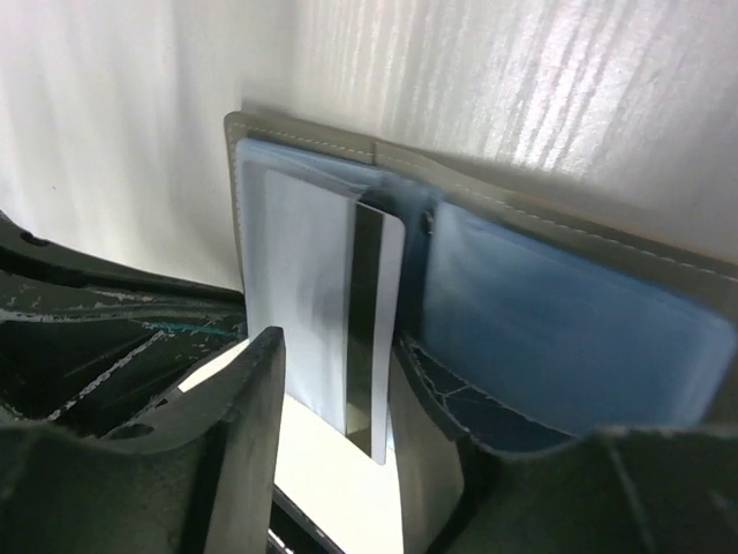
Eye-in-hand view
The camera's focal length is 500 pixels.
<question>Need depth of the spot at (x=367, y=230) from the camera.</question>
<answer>126 mm</answer>
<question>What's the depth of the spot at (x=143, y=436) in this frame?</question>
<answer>68 mm</answer>
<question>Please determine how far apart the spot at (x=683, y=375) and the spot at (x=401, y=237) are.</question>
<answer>62 mm</answer>
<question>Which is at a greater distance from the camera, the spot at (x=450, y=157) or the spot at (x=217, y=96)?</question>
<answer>The spot at (x=217, y=96)</answer>
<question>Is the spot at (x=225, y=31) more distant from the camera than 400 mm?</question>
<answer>No</answer>
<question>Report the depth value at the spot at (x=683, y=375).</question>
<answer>96 mm</answer>
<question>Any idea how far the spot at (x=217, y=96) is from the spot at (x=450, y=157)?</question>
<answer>91 mm</answer>
